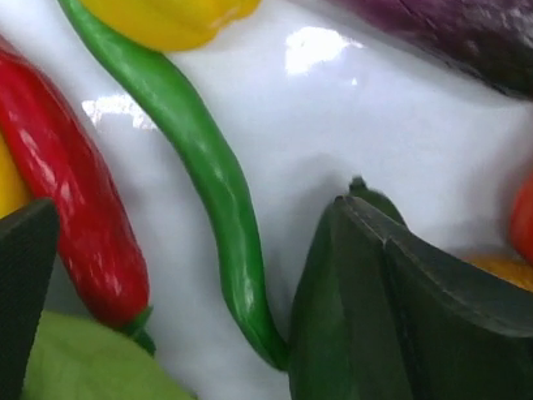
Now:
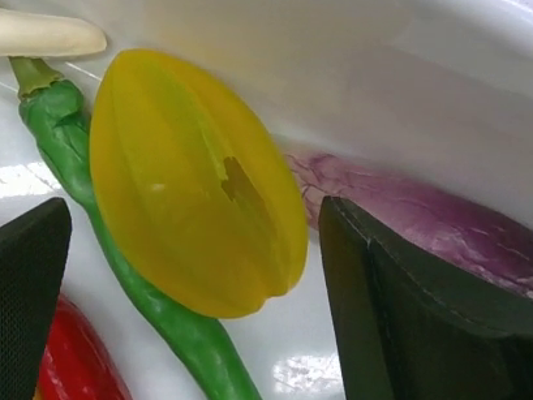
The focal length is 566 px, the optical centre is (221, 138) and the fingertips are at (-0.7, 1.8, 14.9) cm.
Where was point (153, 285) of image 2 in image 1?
[108, 27]
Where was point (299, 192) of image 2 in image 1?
out of view
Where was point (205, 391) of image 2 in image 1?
[165, 133]
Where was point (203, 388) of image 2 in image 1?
[164, 131]
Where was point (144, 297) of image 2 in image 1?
[99, 42]
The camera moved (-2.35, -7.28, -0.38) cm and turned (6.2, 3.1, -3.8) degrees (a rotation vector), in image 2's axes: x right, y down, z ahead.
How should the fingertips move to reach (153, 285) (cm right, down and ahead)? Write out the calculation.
In image 1: (108, 27)
Lens distortion: small
Without the rotation = (108, 27) rotated by (-6.2, -3.1, 3.8) degrees = (83, 80)
Disparity in y = 80 - 285 = -205 px
Pixels from centre = 80 - 138 = -58 px
Depth = (focal length · move down - pixels from centre · move ahead) / disparity = (566 · (-7.28) - (-58) · (-0.38)) / (-205) = (-4120.48 - 22.04) / (-205) = -4142.52 / (-205) = 20.2 cm
Right of the camera = (x - centre x) · depth / focal length = (153 - 221) · 20.2 / 566 = -2.4 cm
Down from the camera = (y - centre y) · depth / focal length = (285 - 138) · 20.2 / 566 = 5.2 cm
Offset = (right, down, depth) - fingertips = (-2.4, 5.2, 20.2) - (-0.7, 1.8, 14.9) = (-1.7, 3.4, 5.3) cm
If I closed now, would that point be between the fingertips? no
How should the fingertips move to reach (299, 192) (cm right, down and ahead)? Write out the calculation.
In image 1: out of view, so can't triangulate
Depth ≈ 19.8 cm
Right of the camera = (x - centre x) · depth / focal length = (299 - 221) · 19.8 / 566 = 2.7 cm
Down from the camera = (y - centre y) · depth / focal length = (192 - 138) · 19.8 / 566 = 1.9 cm
Offset = (right, down, depth) - fingertips = (2.7, 1.9, 19.8) - (-0.7, 1.8, 14.9) = (3.4, 0.1, 4.9) cm
If I closed now, would that point be between the fingertips? no
